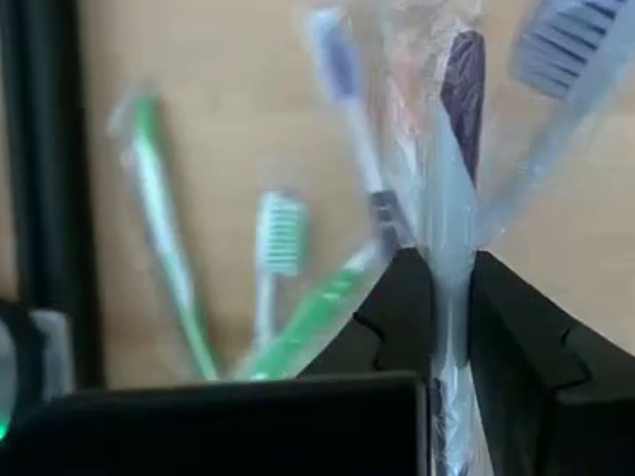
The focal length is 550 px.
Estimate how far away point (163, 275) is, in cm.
22.1
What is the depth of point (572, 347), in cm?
6.8
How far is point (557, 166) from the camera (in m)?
0.204
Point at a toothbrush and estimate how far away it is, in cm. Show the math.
Pixel: (137, 110)
Edge pixels: (128, 94), (188, 347)
Apparent size = √((188 − 128)² + (347 − 94)²) = 260 px
Actual size ≈ 10.4 cm
Depth = focal length × actual size / apparent size = 550 × 10.4 / 260 = 22.0 cm
